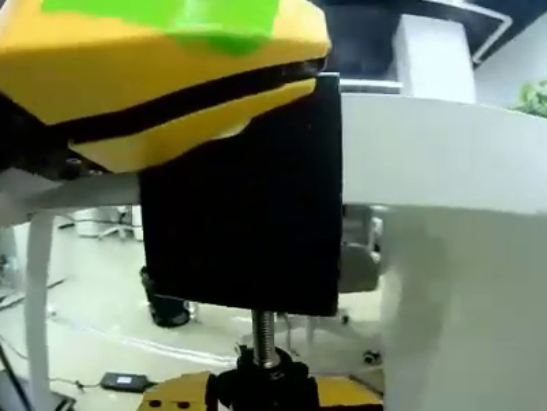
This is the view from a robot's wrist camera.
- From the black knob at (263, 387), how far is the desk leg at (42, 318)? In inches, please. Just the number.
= 24.8
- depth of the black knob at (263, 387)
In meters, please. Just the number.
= 0.086
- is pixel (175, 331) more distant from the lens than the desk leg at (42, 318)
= Yes.
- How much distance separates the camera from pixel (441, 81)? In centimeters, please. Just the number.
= 241.9
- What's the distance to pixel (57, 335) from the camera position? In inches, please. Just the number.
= 42.1
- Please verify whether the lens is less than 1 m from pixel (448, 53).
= No.
